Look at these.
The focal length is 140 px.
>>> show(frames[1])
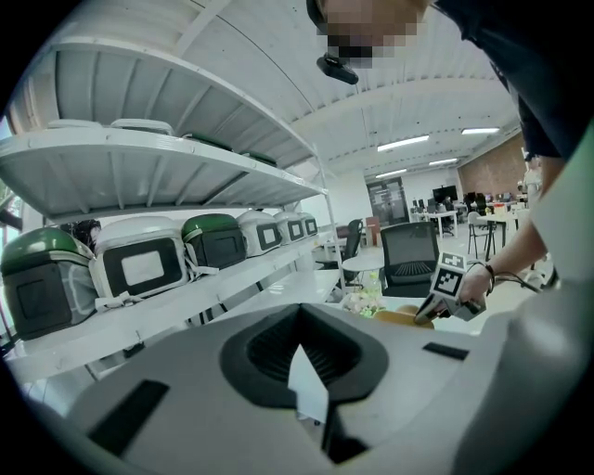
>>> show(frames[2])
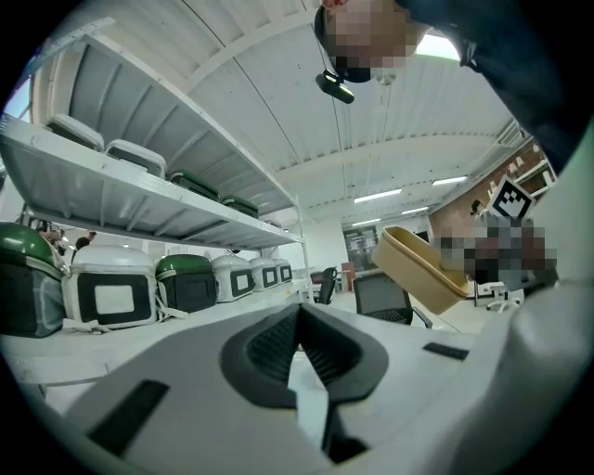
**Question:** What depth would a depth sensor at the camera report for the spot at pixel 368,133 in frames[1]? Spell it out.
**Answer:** two hundred forty-one centimetres

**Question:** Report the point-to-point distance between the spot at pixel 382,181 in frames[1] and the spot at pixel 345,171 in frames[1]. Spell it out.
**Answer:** one hundred thirty-nine centimetres

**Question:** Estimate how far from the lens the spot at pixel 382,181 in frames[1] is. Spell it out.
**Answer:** four hundred thirty-six centimetres

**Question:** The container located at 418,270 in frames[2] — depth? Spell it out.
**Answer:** fourteen centimetres

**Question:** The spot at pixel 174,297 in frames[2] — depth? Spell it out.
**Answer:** thirty-nine centimetres

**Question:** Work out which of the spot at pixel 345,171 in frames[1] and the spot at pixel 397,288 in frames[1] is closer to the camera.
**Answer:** the spot at pixel 397,288 in frames[1]

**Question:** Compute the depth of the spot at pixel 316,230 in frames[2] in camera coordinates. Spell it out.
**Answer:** five hundred twenty-four centimetres

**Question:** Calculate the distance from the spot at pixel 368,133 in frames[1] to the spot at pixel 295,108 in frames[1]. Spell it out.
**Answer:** one hundred seventy-five centimetres

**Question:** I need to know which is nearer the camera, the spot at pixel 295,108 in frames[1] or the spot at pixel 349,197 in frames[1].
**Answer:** the spot at pixel 295,108 in frames[1]

